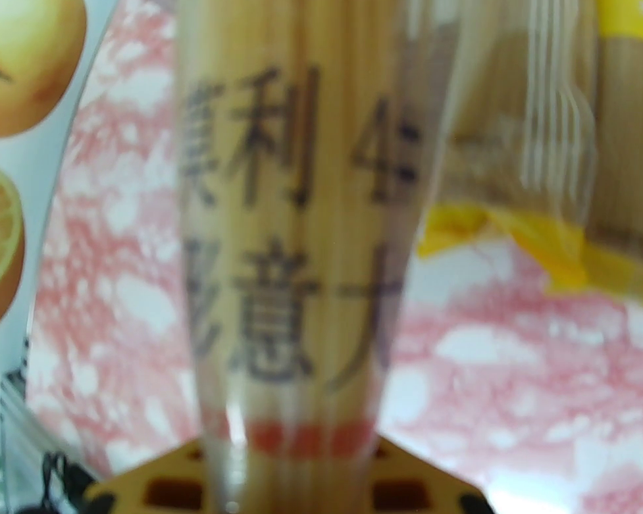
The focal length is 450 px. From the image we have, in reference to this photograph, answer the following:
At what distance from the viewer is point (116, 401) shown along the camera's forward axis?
0.383 metres

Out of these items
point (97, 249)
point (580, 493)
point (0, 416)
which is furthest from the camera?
point (0, 416)

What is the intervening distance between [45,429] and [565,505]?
1.837 feet

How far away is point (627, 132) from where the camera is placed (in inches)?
5.84

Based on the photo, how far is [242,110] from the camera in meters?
0.041

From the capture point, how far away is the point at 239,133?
0.041 m

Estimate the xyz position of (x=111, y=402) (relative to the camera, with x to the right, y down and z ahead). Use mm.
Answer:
(-208, 149, 386)

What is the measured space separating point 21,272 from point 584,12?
0.685m

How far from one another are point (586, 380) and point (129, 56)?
0.529 metres

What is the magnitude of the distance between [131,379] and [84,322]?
3.61 inches

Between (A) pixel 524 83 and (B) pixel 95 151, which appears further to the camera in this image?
(B) pixel 95 151

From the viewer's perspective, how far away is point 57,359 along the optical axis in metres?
0.432

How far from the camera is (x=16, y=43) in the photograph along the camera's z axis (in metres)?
0.417

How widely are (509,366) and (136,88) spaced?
0.432 meters

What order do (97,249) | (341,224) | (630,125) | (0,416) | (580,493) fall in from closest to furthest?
1. (341,224)
2. (630,125)
3. (580,493)
4. (97,249)
5. (0,416)

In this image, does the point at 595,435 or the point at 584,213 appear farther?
the point at 595,435

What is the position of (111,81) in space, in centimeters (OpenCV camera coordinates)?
(-24.1, -20.3, 43.6)

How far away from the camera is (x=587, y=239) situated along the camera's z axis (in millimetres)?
157

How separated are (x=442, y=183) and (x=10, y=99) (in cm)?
55.8

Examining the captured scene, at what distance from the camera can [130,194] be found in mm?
397

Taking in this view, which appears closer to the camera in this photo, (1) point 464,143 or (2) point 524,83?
(2) point 524,83

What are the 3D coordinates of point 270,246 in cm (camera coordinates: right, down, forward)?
(-0.5, -0.1, 4.2)

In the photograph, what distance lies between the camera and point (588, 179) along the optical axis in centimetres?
14.9
